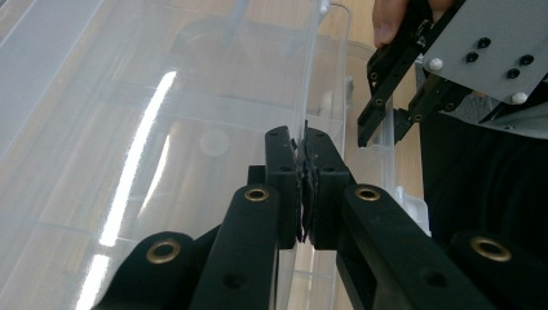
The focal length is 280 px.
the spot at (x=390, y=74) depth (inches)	7.9
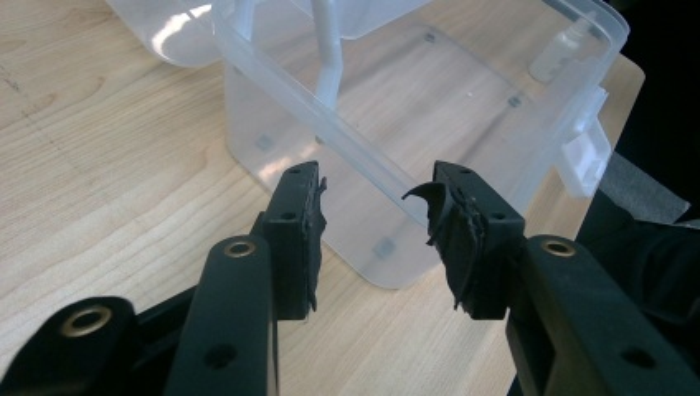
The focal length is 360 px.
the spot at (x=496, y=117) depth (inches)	14.5
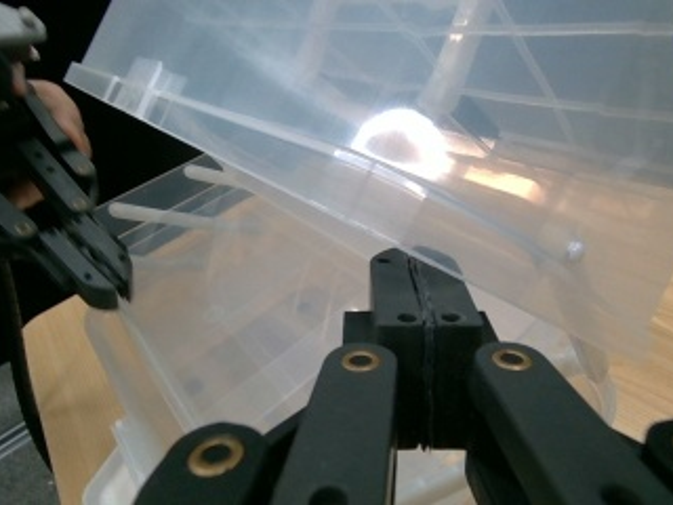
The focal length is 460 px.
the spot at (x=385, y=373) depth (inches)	2.6
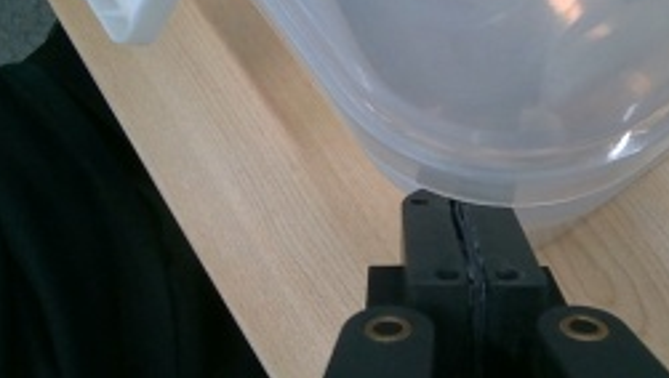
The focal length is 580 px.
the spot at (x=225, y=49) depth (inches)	10.1
